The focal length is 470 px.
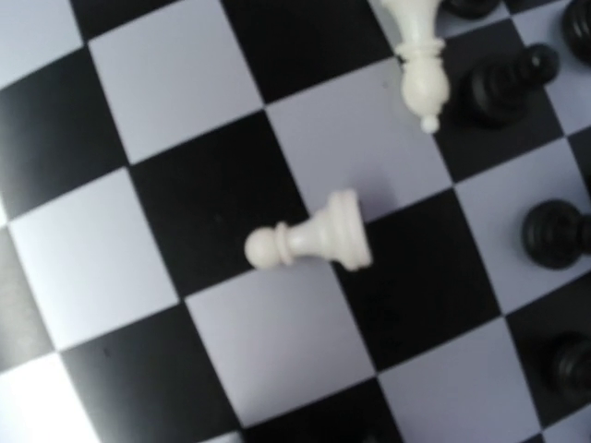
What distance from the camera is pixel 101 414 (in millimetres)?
98

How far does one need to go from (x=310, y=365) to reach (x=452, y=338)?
3.2 centimetres

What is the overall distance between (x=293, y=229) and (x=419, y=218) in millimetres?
28

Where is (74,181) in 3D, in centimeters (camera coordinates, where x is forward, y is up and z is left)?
(10.0, 0.9, 4.8)

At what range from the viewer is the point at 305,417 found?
0.324 feet

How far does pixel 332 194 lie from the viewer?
0.09 meters

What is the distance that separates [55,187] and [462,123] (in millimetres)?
92

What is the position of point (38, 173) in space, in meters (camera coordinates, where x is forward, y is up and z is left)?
(0.100, 0.011, 0.058)

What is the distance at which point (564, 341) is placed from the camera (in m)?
0.10

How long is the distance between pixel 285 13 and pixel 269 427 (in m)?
0.09

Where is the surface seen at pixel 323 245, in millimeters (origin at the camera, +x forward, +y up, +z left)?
(90, -5, -6)

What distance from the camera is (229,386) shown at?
9.9cm

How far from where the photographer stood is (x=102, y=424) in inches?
3.87

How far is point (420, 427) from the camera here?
9.9 centimetres

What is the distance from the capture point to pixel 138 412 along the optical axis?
0.10 metres

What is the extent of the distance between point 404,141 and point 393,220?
1.7cm

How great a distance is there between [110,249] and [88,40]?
0.05m

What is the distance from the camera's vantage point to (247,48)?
10.1 cm
